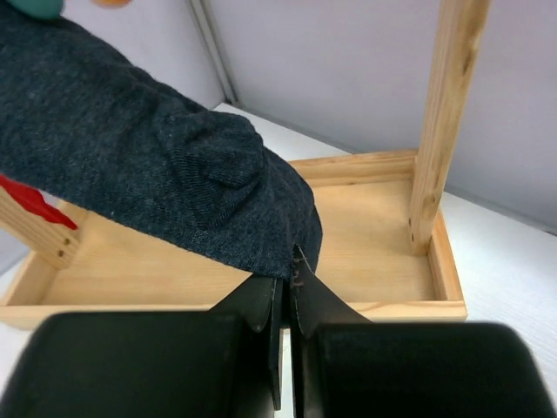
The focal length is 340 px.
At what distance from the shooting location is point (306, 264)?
0.388ft

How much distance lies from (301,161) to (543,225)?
1.063ft

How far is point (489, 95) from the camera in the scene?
0.395 m

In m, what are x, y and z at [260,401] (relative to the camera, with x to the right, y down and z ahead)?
(-0.004, 0.034, 0.060)

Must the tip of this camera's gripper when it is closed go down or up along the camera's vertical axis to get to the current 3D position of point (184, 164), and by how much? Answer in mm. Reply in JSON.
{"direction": "up", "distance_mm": 32}

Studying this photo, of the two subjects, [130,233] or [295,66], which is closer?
[130,233]

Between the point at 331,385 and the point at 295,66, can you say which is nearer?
the point at 331,385

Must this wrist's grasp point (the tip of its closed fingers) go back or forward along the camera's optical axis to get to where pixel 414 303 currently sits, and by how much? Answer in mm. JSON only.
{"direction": "forward", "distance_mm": 187}

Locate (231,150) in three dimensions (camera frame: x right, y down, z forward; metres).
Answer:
(-0.016, -0.019, 0.107)

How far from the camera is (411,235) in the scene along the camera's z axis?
430 millimetres

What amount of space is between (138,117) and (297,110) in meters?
0.588

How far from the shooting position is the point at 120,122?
9.8cm

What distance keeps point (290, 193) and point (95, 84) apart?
0.075 m

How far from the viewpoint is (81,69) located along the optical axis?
0.314 ft

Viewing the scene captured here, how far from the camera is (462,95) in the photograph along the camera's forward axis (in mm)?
240

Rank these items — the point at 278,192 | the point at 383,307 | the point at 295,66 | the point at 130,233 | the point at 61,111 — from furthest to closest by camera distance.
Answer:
the point at 295,66 > the point at 130,233 > the point at 383,307 > the point at 278,192 > the point at 61,111

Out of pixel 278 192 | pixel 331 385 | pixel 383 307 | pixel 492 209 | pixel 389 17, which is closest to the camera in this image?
pixel 331 385

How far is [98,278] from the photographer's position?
1.626 ft

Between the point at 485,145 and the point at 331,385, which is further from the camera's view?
the point at 485,145

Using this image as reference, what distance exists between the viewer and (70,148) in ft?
0.297

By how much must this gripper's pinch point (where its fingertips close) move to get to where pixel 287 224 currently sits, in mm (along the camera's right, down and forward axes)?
(1, -14, -29)

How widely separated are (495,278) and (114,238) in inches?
21.08

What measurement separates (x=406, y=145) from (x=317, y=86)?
0.182 metres

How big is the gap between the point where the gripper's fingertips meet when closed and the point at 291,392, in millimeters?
267

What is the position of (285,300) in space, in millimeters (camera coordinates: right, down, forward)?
(1, 27, 100)

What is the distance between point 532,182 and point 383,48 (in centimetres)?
25.6

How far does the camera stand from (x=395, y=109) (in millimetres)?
500
